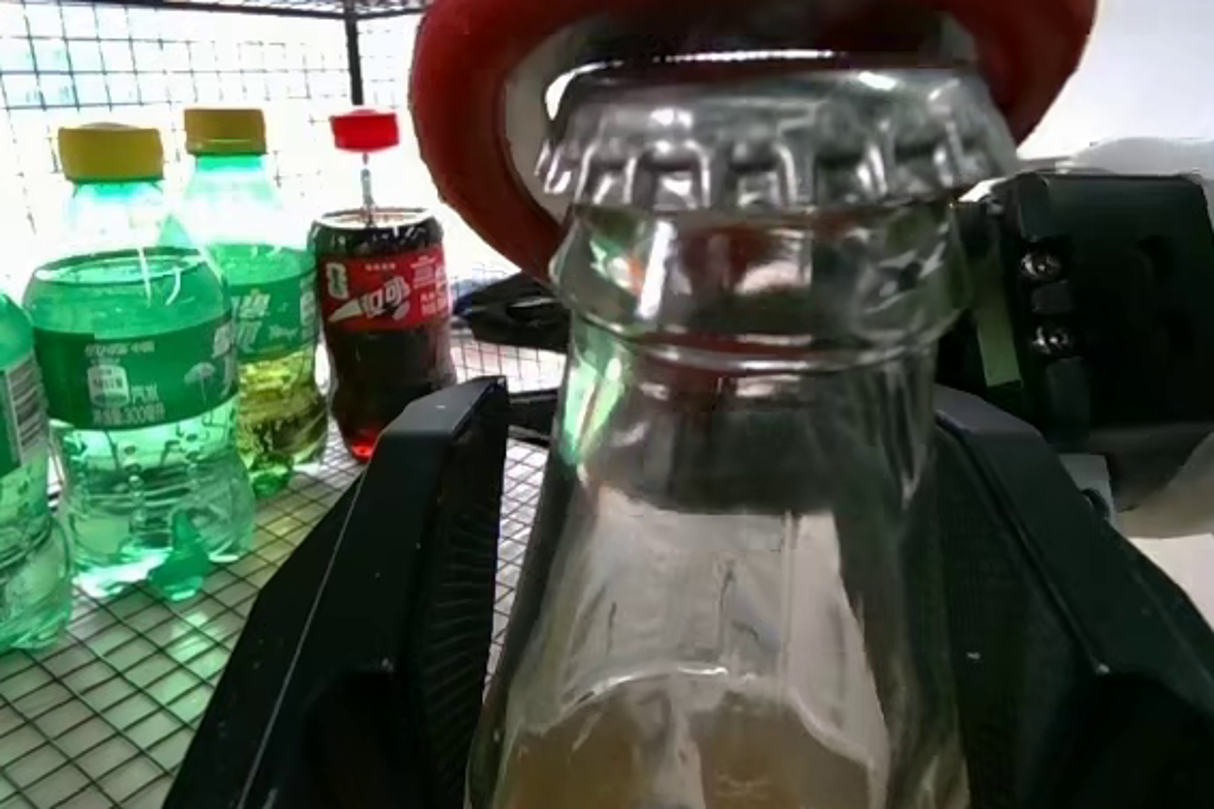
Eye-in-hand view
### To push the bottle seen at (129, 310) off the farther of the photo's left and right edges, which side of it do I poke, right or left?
left

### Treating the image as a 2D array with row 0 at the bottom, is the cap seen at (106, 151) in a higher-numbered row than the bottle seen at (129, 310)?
yes

